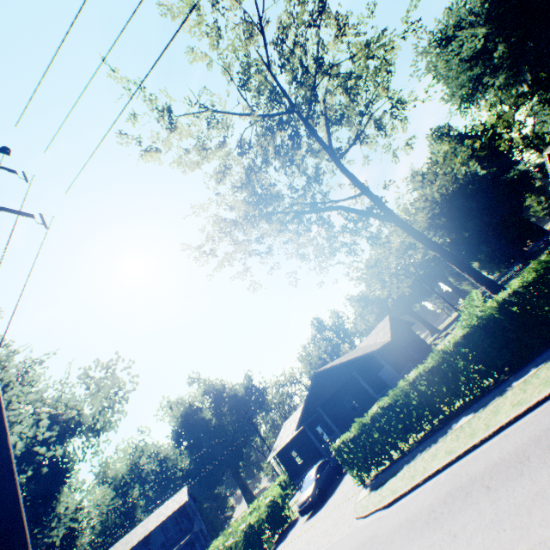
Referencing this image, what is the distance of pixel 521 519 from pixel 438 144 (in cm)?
6925

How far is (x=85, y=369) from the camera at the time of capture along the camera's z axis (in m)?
19.5

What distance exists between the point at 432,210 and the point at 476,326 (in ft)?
129

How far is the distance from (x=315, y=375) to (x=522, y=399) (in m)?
17.5

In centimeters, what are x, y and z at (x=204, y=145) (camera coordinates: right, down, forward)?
(-358, -662, 1407)

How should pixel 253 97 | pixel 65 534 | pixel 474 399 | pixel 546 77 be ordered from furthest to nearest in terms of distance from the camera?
pixel 65 534 → pixel 546 77 → pixel 253 97 → pixel 474 399

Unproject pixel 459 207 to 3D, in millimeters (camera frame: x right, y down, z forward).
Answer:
(30646, -11215, 45719)

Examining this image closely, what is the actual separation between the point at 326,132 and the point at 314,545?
21301 mm

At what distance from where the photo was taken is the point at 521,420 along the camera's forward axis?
24.8ft

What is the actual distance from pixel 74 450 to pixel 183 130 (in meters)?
21.5

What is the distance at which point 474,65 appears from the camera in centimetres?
4003

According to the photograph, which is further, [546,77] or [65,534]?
[65,534]

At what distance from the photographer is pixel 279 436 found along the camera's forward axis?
3572cm

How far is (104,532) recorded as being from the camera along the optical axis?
65.4m

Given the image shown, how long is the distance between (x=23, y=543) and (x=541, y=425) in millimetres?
9622

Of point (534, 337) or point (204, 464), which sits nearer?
point (534, 337)

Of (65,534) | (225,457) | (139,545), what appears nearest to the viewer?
(139,545)

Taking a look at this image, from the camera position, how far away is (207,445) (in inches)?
3088

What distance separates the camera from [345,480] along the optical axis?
17.8 metres

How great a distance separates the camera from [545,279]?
10148 millimetres

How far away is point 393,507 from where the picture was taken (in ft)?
30.6

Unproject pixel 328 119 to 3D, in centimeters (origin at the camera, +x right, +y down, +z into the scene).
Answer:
(294, -850, 1507)

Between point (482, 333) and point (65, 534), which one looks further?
point (65, 534)
